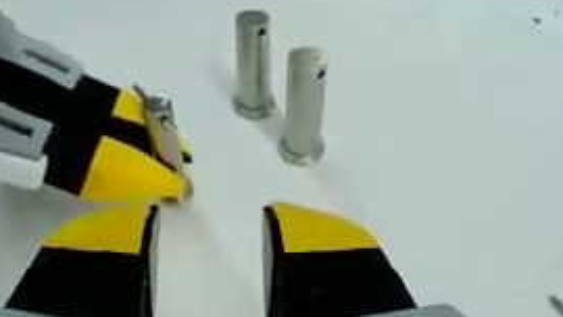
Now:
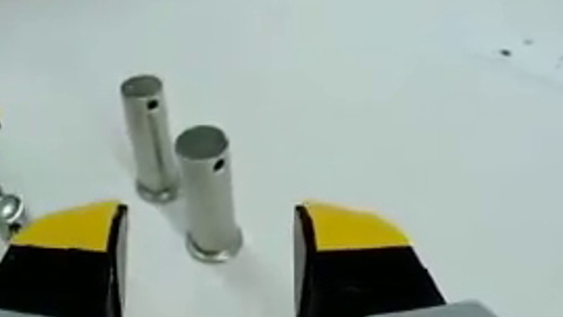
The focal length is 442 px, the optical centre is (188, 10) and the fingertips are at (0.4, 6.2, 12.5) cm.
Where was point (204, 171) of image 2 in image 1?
[308, 79]
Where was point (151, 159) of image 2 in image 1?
[252, 80]
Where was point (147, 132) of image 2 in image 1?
[253, 56]
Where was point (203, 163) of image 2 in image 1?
[308, 72]
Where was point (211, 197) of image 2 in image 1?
[309, 105]
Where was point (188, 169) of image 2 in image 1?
[293, 79]
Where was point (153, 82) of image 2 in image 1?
[260, 15]
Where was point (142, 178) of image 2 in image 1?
[241, 96]
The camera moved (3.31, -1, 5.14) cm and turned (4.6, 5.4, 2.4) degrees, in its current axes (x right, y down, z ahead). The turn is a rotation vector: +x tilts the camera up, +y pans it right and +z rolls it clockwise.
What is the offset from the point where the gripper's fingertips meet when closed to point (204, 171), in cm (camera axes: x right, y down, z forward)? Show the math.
In image 1: (308, 79)
Lens distortion: too large to triangulate
Depth by eye ~ 14.7 cm
Right of the camera ~ 0.5 cm
Down from the camera ~ 5.6 cm
Offset = (right, down, depth) - fingertips = (0.5, 5.6, 14.7) - (0.4, 6.2, 12.5) = (0.1, -0.6, 2.2) cm
Between the fingers? no
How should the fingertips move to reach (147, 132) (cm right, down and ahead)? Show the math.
In image 1: (253, 56)
Lens distortion: small
Without the rotation = (253, 56) rotated by (-4.6, -5.4, -2.4) degrees = (214, 90)
Shift in x = 214 - 147 = 67 px
Pixels from centre = 214 - 188 = 26 px
Depth = (focal length * move right - pixels from centre * move ahead) / shift = (442 * 3.31 - 26 * 5.14) / 67 = (1463.02 - 133.64) / 67 = 1329.38 / 67 = 19.8 cm
Right of the camera ~ -1.9 cm
Down from the camera ~ 5.7 cm
Offset = (right, down, depth) - fingertips = (-1.9, 5.7, 19.8) - (0.4, 6.2, 12.5) = (-2.3, -0.5, 7.3) cm
Between the fingers? no
